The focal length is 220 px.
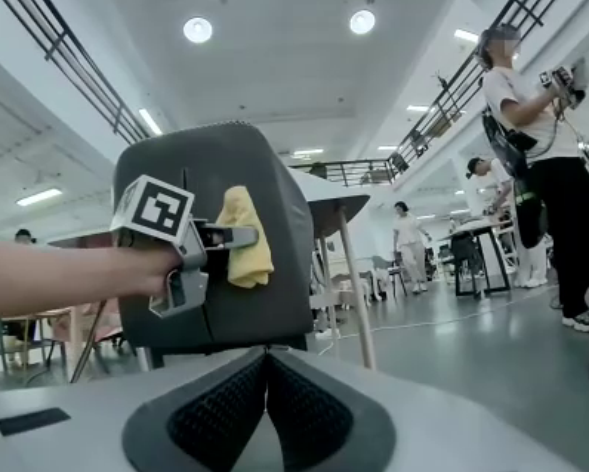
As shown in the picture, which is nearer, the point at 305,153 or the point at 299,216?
the point at 299,216

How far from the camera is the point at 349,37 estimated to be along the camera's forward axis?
15.478 ft

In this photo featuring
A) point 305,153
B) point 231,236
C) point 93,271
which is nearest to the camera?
point 93,271

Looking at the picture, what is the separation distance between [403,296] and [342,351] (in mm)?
2829

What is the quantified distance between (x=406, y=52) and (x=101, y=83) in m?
7.139

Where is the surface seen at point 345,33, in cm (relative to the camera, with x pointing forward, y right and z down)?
(459.8, 146.3, -522.4)

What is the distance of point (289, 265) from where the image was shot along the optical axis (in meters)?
0.407

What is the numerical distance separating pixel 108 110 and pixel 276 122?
6115 mm

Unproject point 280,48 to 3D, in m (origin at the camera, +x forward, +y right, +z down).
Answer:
(4.877, -0.249, -4.982)

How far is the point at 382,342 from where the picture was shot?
164.8cm

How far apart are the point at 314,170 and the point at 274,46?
3.843 m

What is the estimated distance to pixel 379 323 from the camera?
2318 millimetres

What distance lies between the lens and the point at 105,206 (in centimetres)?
413.9

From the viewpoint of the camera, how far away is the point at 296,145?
30.817ft

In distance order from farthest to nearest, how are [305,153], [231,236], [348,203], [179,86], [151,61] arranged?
1. [305,153]
2. [179,86]
3. [151,61]
4. [348,203]
5. [231,236]

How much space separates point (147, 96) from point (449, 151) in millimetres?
7741

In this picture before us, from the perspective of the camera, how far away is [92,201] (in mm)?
3867

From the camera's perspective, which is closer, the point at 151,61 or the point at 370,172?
the point at 151,61

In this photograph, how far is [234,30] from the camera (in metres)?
4.090

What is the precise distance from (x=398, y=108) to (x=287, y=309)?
9.037 m

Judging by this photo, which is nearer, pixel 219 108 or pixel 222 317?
pixel 222 317

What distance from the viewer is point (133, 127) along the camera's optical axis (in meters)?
3.517

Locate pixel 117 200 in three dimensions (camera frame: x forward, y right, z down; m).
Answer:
(0.364, -0.353, -0.073)
